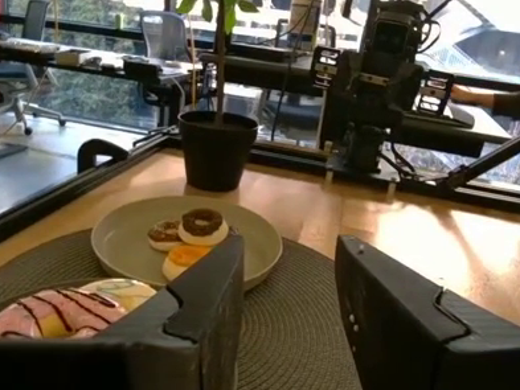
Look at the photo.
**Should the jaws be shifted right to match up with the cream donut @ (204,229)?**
No.

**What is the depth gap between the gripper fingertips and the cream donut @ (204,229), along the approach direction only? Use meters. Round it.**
0.29

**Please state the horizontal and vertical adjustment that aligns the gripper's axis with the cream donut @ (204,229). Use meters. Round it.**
left 0.06, down 0.14

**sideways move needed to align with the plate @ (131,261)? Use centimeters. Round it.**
left 13

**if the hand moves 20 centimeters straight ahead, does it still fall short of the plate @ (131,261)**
Yes.

